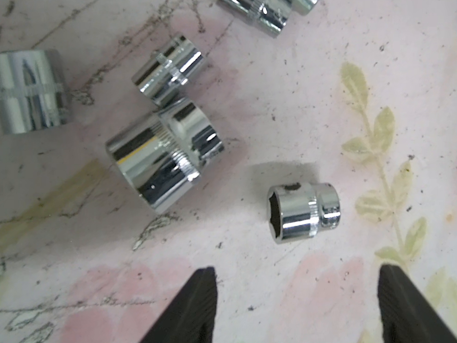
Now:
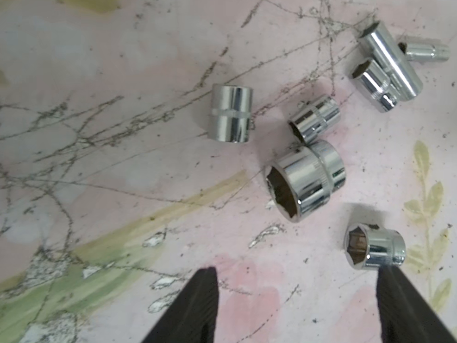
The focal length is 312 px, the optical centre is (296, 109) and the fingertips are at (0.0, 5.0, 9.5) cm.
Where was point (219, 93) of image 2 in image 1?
out of view
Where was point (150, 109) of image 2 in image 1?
out of view
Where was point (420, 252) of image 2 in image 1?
[377, 198]
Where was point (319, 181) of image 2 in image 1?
[170, 159]
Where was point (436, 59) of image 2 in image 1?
out of view
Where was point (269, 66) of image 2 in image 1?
[89, 12]
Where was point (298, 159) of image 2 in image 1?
[136, 135]
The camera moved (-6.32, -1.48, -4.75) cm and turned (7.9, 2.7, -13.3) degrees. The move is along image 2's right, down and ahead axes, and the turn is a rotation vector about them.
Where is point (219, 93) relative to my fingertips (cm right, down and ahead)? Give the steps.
Match in image 1: out of view, so can't triangulate
Depth: about 14.6 cm
Right of the camera = (x - centre x) * depth / focal length = (219 - 296) * 14.6 / 312 = -3.6 cm
Down from the camera = (y - centre y) * depth / focal length = (93 - 109) * 14.6 / 312 = -0.7 cm
Offset = (right, down, depth) - fingertips = (-3.6, -0.7, 14.6) - (0.0, 5.0, 9.5) = (-3.6, -5.7, 5.1) cm
Between the fingers? no
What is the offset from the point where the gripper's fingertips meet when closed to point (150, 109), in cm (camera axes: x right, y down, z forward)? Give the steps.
Match in image 1: out of view, so can't triangulate
Depth: about 14.8 cm
Right of the camera = (x - centre x) * depth / focal length = (150 - 296) * 14.8 / 312 = -6.9 cm
Down from the camera = (y - centre y) * depth / focal length = (109 - 109) * 14.8 / 312 = 0.0 cm
Offset = (right, down, depth) - fingertips = (-6.9, 0.0, 14.8) - (0.0, 5.0, 9.5) = (-6.9, -5.0, 5.3) cm
Between the fingers? no
